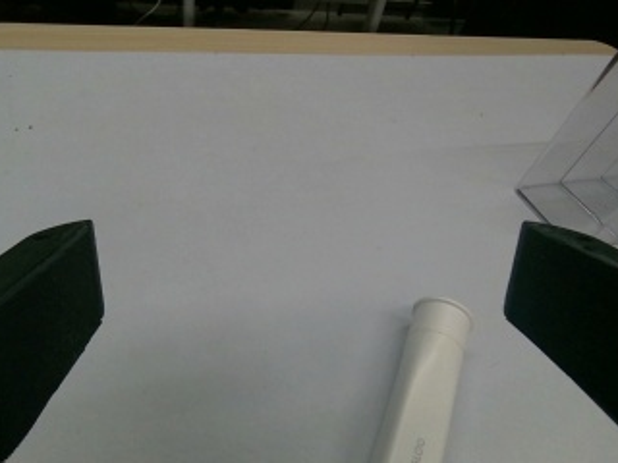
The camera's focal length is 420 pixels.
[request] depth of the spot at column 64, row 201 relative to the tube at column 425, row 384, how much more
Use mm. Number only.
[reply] 50
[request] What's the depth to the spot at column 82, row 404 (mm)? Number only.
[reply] 150
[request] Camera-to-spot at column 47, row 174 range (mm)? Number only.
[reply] 224
